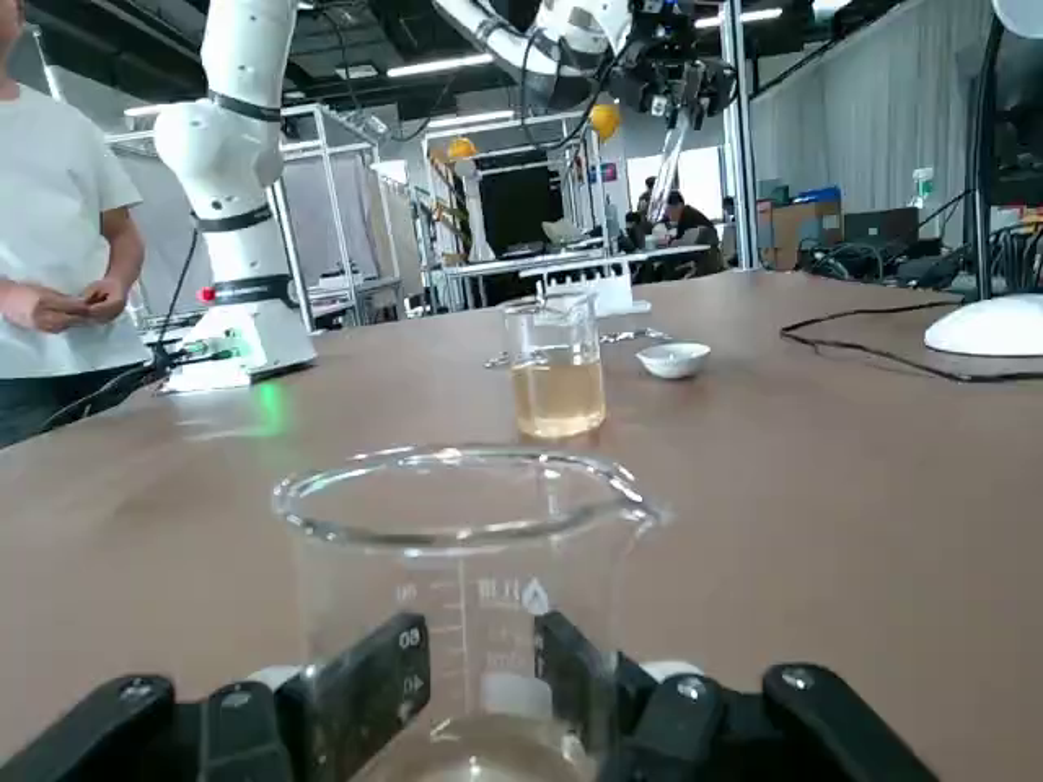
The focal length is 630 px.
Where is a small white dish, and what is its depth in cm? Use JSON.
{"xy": [675, 359], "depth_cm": 58.6}
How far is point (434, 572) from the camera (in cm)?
10.7
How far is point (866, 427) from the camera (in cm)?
40.1
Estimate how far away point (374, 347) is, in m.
1.168
